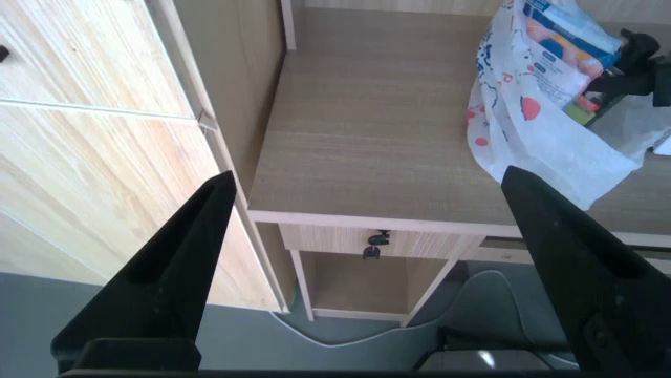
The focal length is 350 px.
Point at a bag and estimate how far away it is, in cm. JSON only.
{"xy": [522, 134], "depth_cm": 39.6}
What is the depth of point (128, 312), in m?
0.074
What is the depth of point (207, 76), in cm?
33.4
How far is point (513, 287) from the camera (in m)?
1.041
